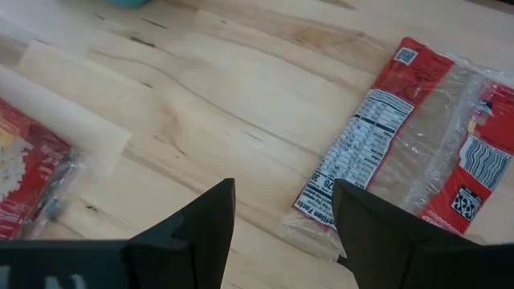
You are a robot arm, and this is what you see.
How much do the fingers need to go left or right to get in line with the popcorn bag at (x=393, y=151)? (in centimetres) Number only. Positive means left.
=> -8.0
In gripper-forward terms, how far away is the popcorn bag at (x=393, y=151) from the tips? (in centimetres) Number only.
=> 6.8
